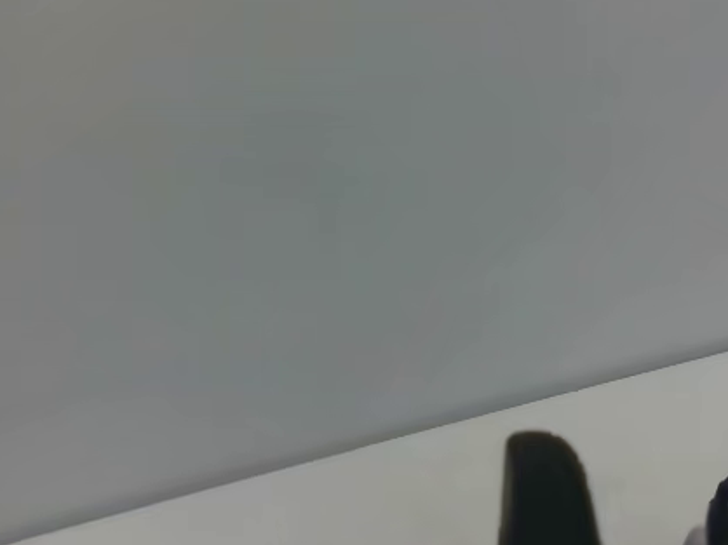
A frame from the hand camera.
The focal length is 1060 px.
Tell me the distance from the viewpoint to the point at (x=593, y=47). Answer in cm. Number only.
74.7
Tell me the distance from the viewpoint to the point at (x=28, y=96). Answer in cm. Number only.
62.2
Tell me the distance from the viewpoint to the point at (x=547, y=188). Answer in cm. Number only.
81.9
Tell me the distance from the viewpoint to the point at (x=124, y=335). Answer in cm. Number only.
75.9
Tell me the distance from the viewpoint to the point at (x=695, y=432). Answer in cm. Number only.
96.9
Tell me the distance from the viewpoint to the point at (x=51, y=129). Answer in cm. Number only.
63.9
